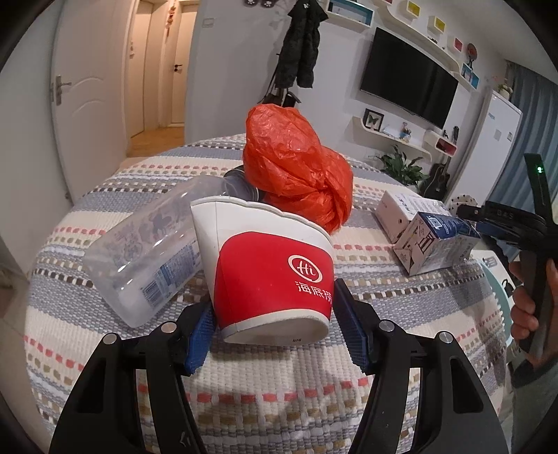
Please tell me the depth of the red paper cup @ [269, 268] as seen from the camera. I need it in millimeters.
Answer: It's about 87 mm away.
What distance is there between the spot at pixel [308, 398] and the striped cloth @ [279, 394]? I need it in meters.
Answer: My estimate is 0.018 m.
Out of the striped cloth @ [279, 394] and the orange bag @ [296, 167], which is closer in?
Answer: The striped cloth is closer to the camera.
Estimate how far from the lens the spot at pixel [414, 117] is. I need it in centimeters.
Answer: Roughly 154.8 cm.
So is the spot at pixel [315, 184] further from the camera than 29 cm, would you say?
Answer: Nope.
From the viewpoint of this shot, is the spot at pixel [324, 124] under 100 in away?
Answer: Yep.
